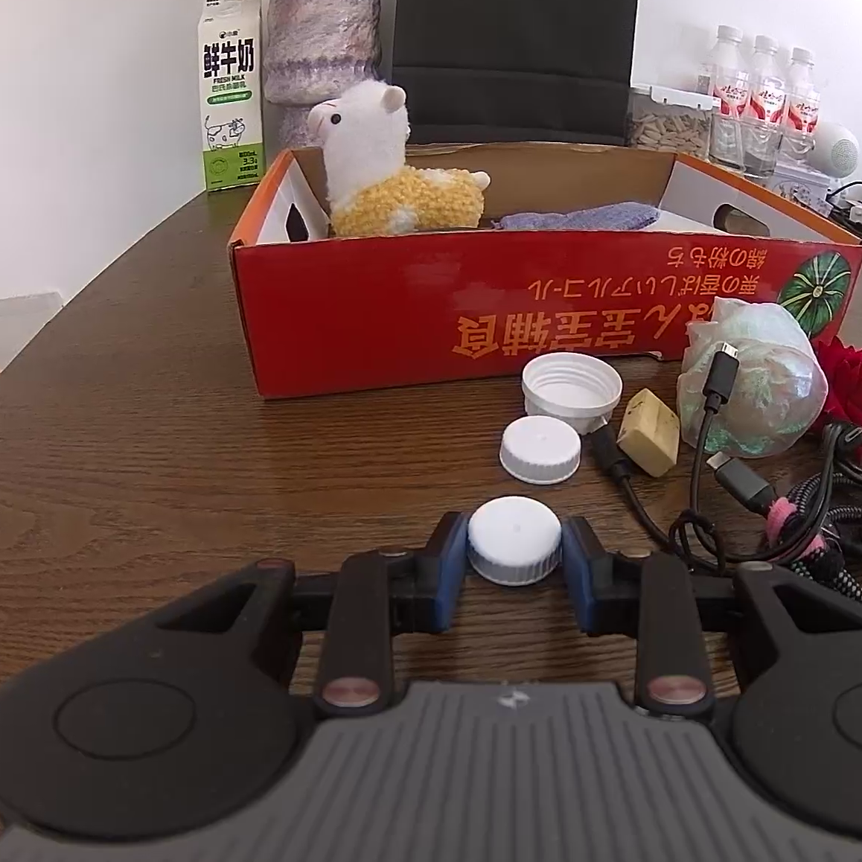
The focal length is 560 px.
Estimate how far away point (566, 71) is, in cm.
51.5
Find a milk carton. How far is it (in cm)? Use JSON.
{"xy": [228, 102], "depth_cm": 49.2}
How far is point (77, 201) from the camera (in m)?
0.590
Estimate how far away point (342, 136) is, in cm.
30.4
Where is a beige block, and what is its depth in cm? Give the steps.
Position in the image: (649, 431)
Endpoints: (624, 411), (677, 458)
Size in pixels = sqrt((677 - 624)^2 + (458 - 411)^2) = 71 px
Real size ≈ 2.7 cm
Depth = focal length * real size / size in pixels = 560 * 2.7 / 71 = 21.3 cm
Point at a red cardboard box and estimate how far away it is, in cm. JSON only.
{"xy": [447, 310], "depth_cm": 22.1}
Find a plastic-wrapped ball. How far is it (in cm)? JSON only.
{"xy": [752, 385], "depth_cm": 19.4}
